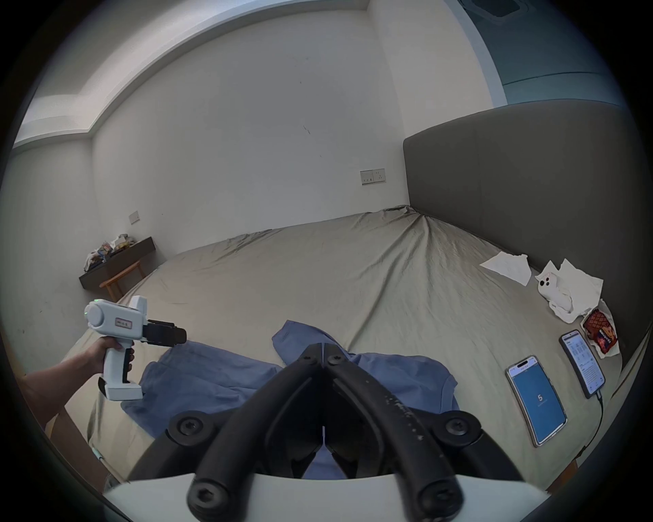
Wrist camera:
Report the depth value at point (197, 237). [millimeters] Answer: roughly 1366 millimeters
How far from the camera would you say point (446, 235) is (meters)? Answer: roughly 0.722 meters
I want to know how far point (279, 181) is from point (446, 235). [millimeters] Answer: roughly 1087 millimeters
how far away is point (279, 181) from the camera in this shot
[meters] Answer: roughly 1.243 meters
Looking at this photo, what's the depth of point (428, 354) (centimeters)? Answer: roughly 27.8 centimeters
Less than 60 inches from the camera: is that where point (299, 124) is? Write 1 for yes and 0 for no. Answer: 1
